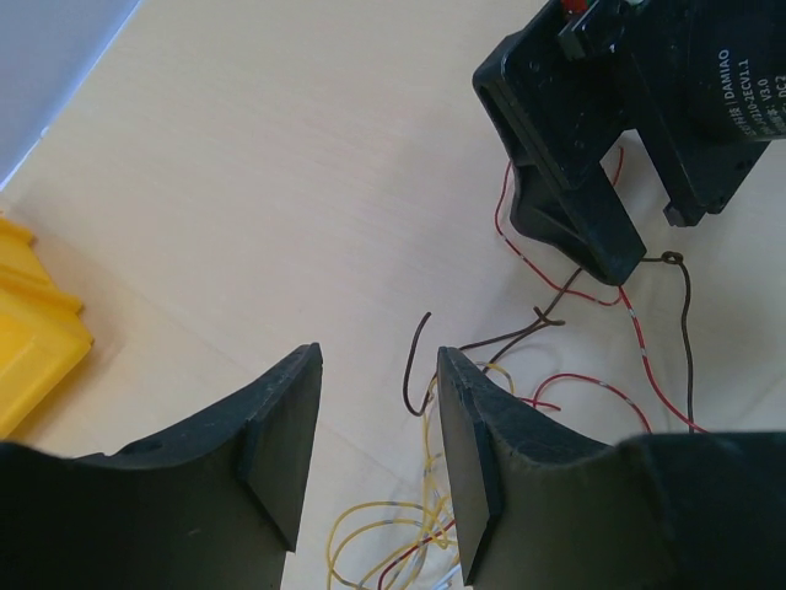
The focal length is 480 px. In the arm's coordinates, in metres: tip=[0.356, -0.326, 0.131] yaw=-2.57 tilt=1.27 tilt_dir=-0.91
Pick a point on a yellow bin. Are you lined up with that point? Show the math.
Yellow bin: at (44, 338)
Where the gripper would land if lowered vertically: (449, 408)
Gap right in the picture ≈ -0.234 m
Gap up in the picture ≈ 0.046 m
Picture right, in the arm's axes = (cos(yaw), sin(yaw)) = (cos(-2.57), sin(-2.57)) = (-0.841, -0.541)
Picture up, in the arm's axes = (-sin(yaw), cos(yaw)) = (0.541, -0.841)
Move = gap right × picture right + gap up × picture up = -0.234 × (-0.841, -0.541) + 0.046 × (0.541, -0.841) = (0.222, 0.088) m
New position = tip + move = (0.356, -0.326) + (0.222, 0.088) = (0.578, -0.238) m
Length of the move = √(0.222² + 0.088²) = 0.239 m
Lined up (within 0.02 m)? 0.239 ≥ 0.02, so no
